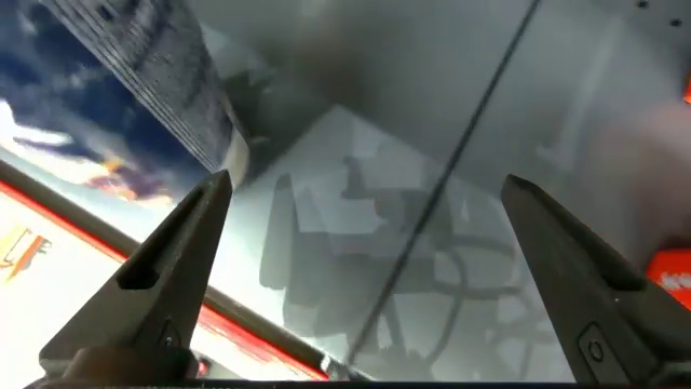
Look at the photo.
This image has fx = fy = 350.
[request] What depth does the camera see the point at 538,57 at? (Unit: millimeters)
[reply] It's roughly 242 millimeters from the lens.
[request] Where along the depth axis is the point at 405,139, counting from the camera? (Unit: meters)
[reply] 0.222 meters from the camera.
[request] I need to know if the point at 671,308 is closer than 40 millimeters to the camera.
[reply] No.
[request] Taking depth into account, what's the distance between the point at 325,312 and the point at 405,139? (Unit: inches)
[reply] Straight line: 4.5 inches.
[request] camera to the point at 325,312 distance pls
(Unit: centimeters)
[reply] Its depth is about 19.3 centimeters.
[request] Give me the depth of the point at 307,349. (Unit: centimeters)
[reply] About 19.2 centimeters from the camera.
